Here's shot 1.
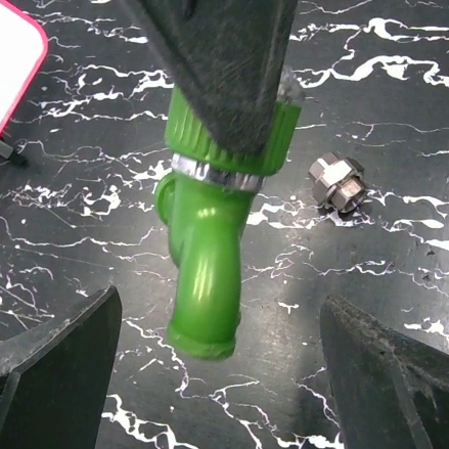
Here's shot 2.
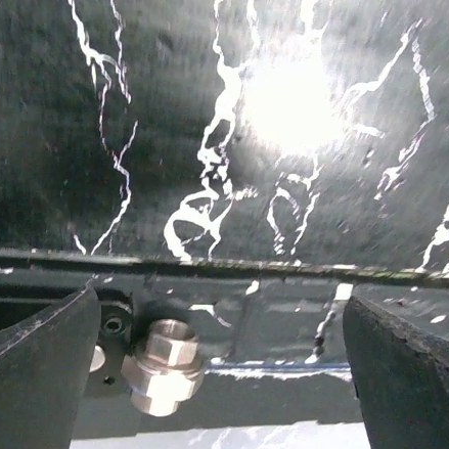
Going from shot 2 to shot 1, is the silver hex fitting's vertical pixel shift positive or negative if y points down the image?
negative
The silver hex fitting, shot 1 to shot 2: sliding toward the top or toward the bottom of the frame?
toward the bottom
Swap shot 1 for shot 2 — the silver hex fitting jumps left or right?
left
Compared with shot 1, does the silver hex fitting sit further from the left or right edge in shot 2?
right
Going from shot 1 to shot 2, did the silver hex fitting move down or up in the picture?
down
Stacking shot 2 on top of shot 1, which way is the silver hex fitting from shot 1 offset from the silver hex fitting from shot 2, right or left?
right
